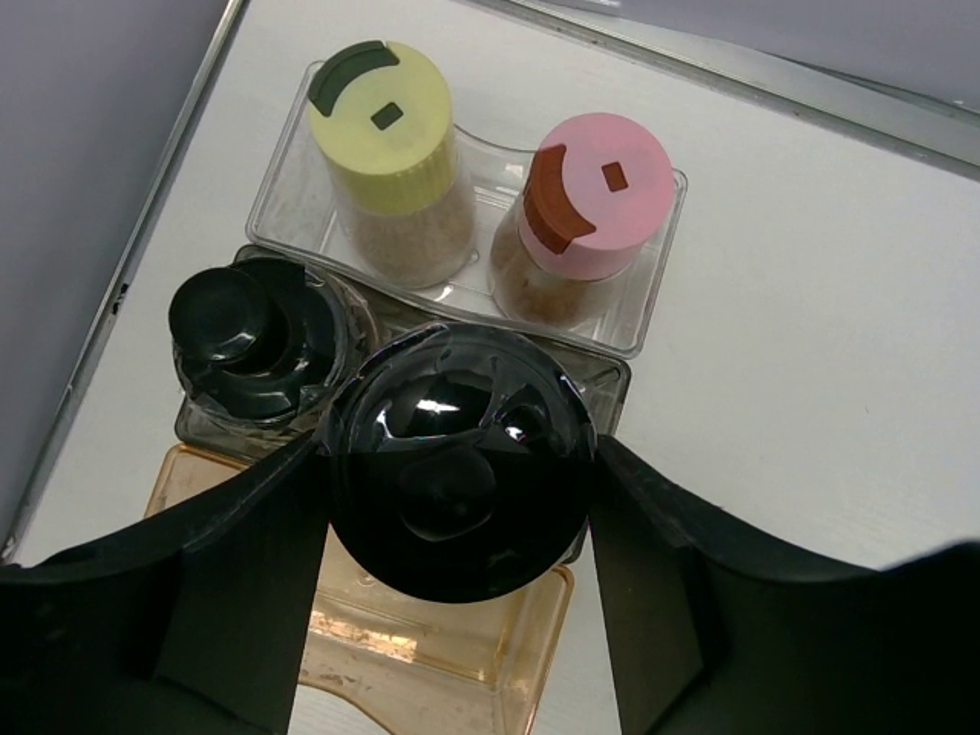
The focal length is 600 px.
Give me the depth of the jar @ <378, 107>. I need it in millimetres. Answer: ~191 millimetres
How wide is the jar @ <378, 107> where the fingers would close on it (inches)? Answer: ~1.7 inches
